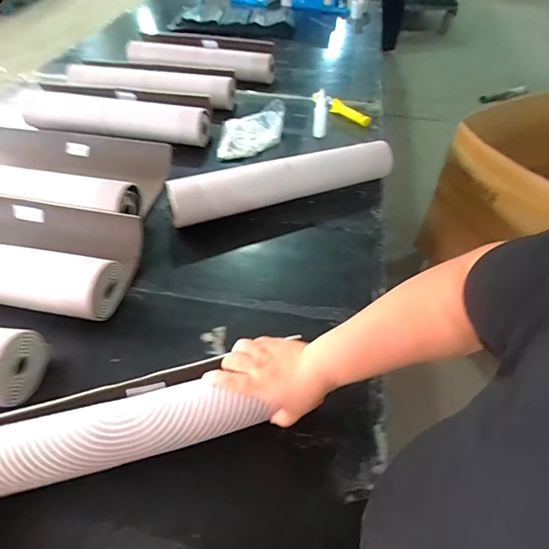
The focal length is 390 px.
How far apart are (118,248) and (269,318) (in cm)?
33.6

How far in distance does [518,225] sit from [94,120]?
1.348 meters

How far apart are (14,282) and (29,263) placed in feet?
0.125

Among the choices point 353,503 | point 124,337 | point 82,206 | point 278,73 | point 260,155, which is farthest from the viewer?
point 278,73

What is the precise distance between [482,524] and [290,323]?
46.3cm

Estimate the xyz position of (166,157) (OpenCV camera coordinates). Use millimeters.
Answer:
(-274, -297, 999)

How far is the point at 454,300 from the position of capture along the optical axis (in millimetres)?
389

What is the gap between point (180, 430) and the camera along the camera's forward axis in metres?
0.486

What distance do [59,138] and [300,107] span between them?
69.9 cm

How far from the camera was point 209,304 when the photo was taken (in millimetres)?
705

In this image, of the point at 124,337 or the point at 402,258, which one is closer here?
the point at 124,337

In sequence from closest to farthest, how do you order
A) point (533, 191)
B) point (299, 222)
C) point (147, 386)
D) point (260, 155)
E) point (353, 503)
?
1. point (353, 503)
2. point (147, 386)
3. point (299, 222)
4. point (260, 155)
5. point (533, 191)

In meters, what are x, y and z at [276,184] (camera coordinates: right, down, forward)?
(0.005, -0.202, 0.884)

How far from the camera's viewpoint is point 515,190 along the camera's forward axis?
1.275 metres

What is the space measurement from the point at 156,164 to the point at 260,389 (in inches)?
29.07

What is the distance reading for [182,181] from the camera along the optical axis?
79.2 cm

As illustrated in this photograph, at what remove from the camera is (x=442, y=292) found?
39.9cm

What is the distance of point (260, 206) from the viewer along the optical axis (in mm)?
889

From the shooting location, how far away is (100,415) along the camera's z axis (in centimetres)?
47.9

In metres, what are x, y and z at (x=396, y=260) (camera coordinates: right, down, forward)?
(0.623, -0.070, 2.009)

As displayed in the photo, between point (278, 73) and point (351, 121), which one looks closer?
point (351, 121)

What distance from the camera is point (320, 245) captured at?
2.698ft

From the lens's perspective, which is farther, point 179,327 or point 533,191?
point 533,191
